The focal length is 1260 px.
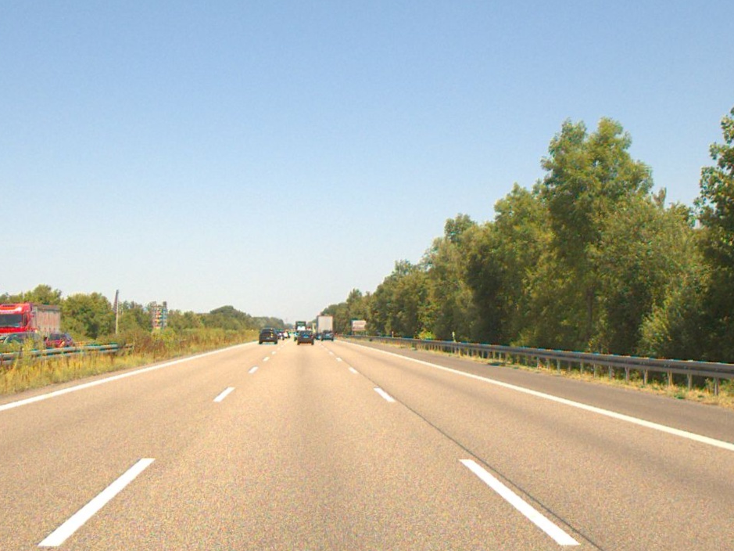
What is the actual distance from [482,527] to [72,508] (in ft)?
11.5

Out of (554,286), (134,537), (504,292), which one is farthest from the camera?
(504,292)

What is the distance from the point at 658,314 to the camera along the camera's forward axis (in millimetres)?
41584

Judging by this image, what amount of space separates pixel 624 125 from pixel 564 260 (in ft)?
19.6

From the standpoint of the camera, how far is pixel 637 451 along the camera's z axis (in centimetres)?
1586

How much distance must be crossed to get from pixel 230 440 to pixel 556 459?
4.73m

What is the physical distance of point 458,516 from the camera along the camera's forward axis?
10199 millimetres

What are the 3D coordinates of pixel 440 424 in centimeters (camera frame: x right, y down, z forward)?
(115, 224, 1986)

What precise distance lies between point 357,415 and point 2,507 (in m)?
11.7

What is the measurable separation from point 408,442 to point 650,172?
3791 cm

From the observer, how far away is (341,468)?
13682mm

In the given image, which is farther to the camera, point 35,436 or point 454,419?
point 454,419

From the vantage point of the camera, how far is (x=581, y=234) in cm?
5381

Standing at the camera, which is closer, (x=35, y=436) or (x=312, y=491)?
(x=312, y=491)

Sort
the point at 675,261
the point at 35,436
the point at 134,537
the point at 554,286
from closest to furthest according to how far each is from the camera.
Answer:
the point at 134,537
the point at 35,436
the point at 675,261
the point at 554,286

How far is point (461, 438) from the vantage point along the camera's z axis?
17.5 m

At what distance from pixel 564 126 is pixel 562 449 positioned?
38804 millimetres

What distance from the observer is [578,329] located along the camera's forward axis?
62725 mm

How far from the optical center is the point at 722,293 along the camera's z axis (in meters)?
40.0

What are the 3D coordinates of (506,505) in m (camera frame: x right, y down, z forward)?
(1.21, 1.90, 10.92)

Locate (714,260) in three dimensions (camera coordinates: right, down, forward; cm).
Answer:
(1044, -42, 3830)

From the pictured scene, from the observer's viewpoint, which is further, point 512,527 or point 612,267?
point 612,267

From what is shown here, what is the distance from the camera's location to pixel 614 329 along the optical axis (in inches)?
1837
